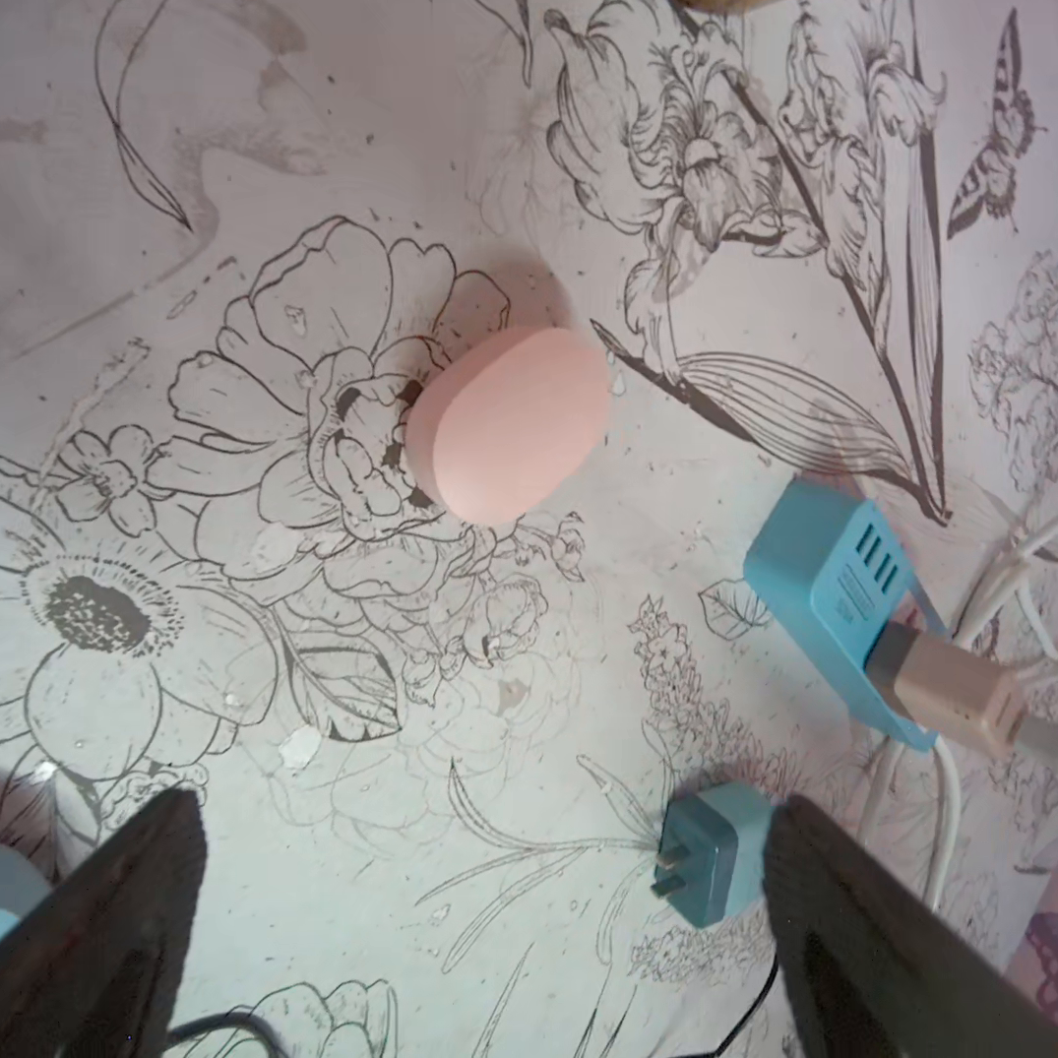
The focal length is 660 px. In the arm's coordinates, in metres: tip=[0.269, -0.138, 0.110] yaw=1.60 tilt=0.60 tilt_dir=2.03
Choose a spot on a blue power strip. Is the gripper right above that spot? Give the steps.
Blue power strip: at (830, 572)
Spot straight below the gripper: (289, 580)
Error right in the image ≈ 0.196 m
Error up in the image ≈ -0.029 m
Image right, in the arm's axes = (cos(yaw), sin(yaw)) = (cos(1.60), sin(1.60)) = (-0.029, 1.000)
Image up, in the arm's axes = (-sin(yaw), cos(yaw)) = (-1.000, -0.029)
Move = error right × image right + error up × image up = 0.196 × (-0.029, 1.000) + (-0.029) × (-1.000, -0.029) = (0.023, 0.197) m
New position = tip + move = (0.269, -0.138) + (0.023, 0.197) = (0.292, 0.059) m
Length of the move = √(0.023² + 0.197²) = 0.198 m
Lined up (within 0.02 m)? 0.198 ≥ 0.02, so no
